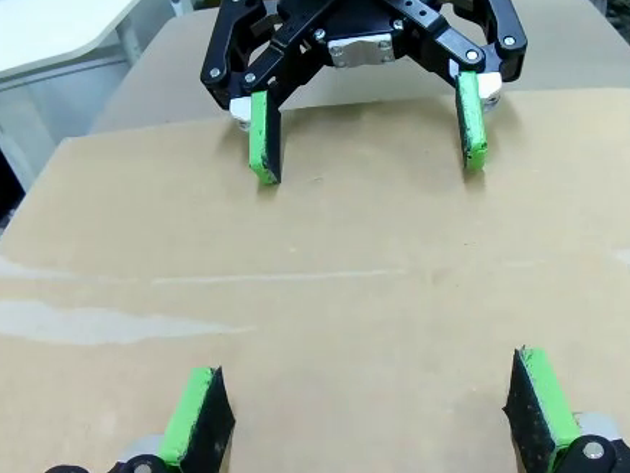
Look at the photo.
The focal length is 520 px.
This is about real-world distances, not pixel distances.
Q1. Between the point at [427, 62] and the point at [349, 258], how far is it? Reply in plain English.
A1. ~93 millimetres

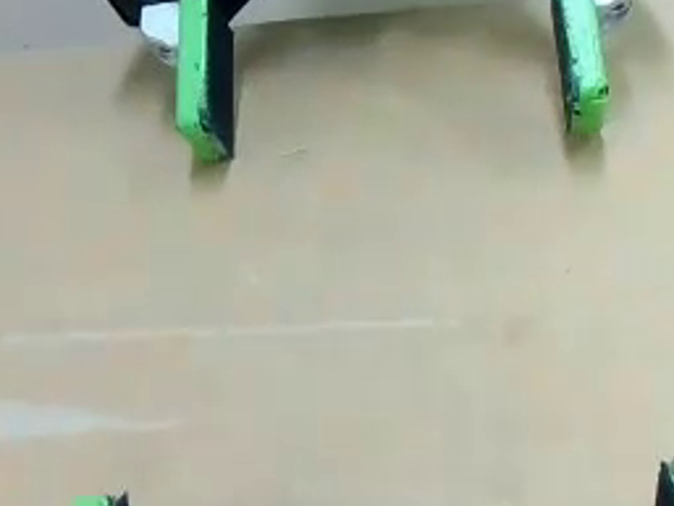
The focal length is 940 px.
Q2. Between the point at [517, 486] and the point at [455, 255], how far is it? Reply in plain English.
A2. ~54 millimetres

